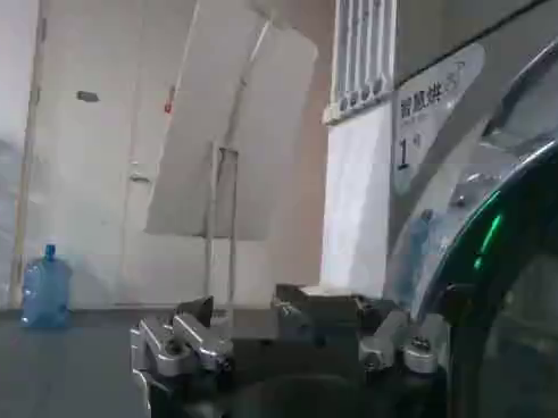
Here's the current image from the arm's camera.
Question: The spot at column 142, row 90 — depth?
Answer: 3.45 m.

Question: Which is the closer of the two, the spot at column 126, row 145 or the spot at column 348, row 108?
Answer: The spot at column 348, row 108.

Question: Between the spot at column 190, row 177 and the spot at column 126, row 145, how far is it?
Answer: 2.24 m.

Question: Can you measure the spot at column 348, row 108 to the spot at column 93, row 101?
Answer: 2.44 m.

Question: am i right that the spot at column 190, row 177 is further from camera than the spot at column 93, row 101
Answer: Nope.

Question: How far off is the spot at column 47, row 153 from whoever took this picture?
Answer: 3.15 m.

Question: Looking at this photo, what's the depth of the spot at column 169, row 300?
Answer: 3.39 m.

